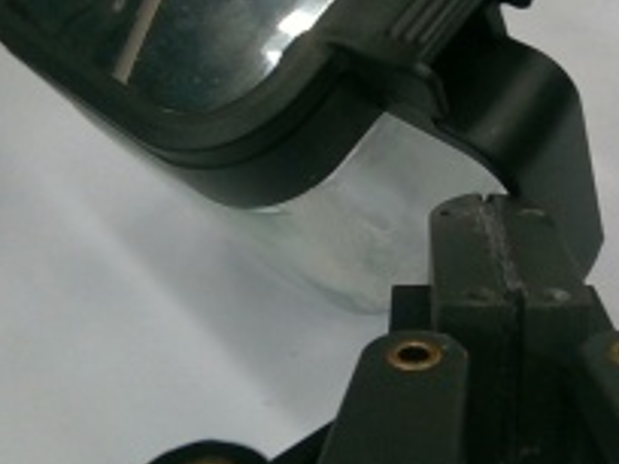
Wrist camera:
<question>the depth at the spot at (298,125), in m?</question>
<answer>0.104m.</answer>
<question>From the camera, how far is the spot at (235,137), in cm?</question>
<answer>10.2cm.</answer>
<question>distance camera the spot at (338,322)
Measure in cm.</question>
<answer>17.3cm.</answer>
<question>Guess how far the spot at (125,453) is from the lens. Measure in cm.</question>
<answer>18.2cm.</answer>
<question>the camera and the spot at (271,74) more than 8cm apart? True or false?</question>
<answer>True.</answer>
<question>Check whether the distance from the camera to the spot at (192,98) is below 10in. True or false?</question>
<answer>True.</answer>
